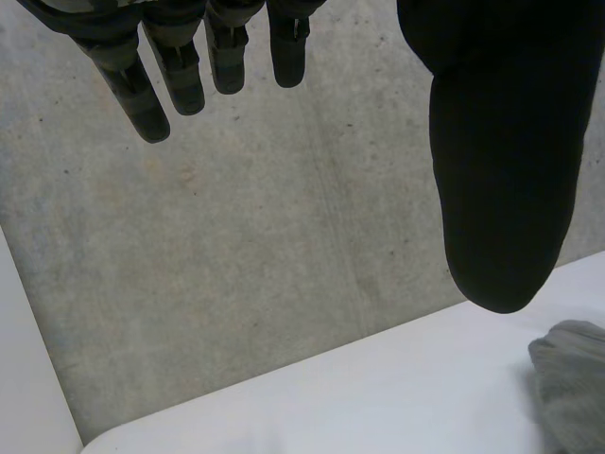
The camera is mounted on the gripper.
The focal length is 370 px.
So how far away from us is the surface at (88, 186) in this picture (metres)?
0.649 metres.
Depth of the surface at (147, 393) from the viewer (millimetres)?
696 millimetres.
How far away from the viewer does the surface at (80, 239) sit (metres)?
0.654 metres.
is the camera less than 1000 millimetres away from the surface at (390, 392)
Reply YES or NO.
YES.
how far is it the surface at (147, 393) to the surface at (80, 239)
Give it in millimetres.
312 millimetres.
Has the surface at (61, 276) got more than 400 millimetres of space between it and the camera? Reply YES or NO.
YES.
